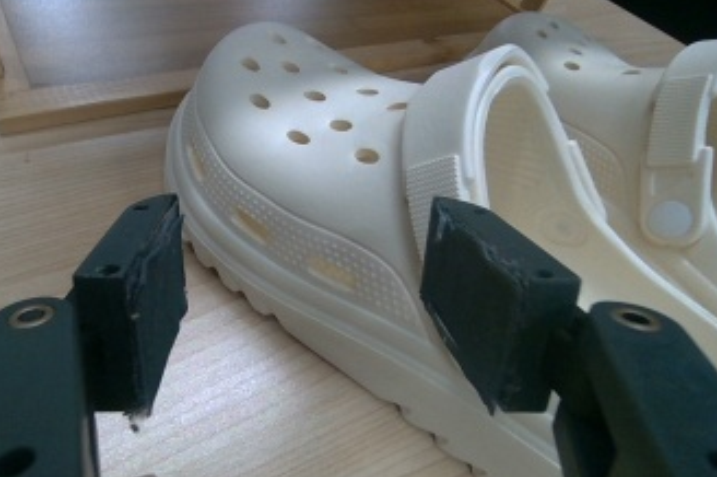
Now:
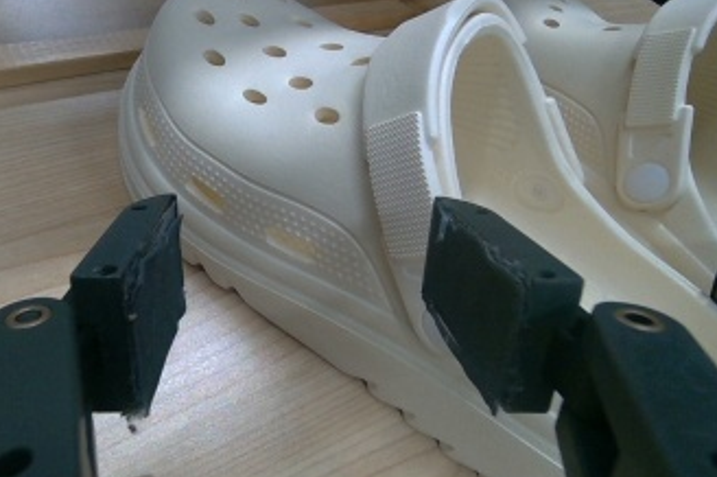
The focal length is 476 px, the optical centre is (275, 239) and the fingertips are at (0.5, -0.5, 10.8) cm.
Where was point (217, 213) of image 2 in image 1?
[261, 243]
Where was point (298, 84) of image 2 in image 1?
[338, 126]
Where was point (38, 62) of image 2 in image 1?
[91, 101]
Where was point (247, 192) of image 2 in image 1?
[291, 225]
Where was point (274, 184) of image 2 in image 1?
[316, 218]
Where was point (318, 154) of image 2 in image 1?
[358, 191]
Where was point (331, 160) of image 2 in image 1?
[371, 197]
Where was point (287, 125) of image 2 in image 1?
[329, 164]
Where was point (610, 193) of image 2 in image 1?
[634, 229]
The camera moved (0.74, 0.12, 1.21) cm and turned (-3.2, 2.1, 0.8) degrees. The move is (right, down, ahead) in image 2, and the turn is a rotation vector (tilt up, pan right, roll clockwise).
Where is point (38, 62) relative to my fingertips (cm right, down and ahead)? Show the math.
Match in image 1: (91, 101)
Lens distortion: small
Without the rotation = (91, 101) rotated by (3.2, -2.1, -0.8) degrees = (65, 72)
Parallax in x = 65 - 38 = 27 px
Pixels from centre = 65 - 275 = -210 px
Depth = (focal length * move right - pixels from centre * move ahead) / parallax = (476 * 0.74 - (-210) * 1.21) / 27 = (352.24 - (-254.1)) / 27 = 606.34 / 27 = 22.5 cm
Right of the camera ~ -11.4 cm
Down from the camera ~ -8.4 cm
From the fingertips = (right, down, depth) - fingertips = (-11.4, -8.4, 22.5) - (0.5, -0.5, 10.8) = (-11.9, -7.9, 11.7) cm
Between the fingers? no
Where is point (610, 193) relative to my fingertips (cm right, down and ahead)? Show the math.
Match in image 1: (634, 229)
Lens distortion: small
Without the rotation = (634, 229) rotated by (3.2, -2.1, -0.8) degrees = (608, 198)
Parallax in y = 198 - 193 = 5 px, too small to triangulate
Estimated depth ~ 20.6 cm
Right of the camera ~ 14.7 cm
Down from the camera ~ -2.0 cm
From the fingertips = (right, down, depth) - fingertips = (14.7, -2.0, 20.6) - (0.5, -0.5, 10.8) = (14.2, -1.5, 9.8) cm
Between the fingers? no
